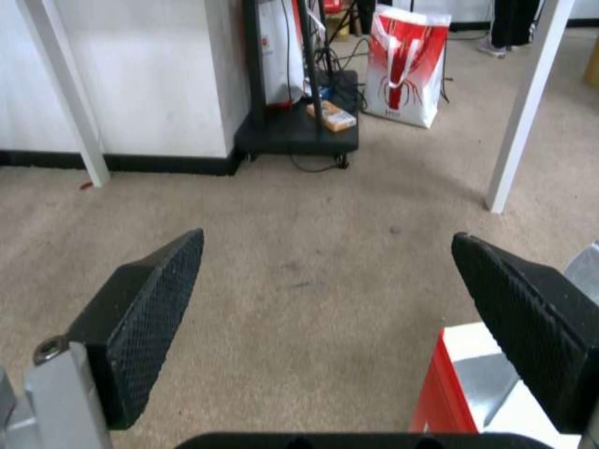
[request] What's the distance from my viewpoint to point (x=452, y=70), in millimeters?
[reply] 1696 millimeters
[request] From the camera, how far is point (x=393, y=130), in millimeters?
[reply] 1190 millimeters
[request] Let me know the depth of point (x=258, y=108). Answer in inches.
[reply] 39.5 inches
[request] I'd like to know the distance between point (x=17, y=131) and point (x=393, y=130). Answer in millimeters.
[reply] 1354 millimeters
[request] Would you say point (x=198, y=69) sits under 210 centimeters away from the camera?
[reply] yes
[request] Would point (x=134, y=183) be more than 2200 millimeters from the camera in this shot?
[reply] no
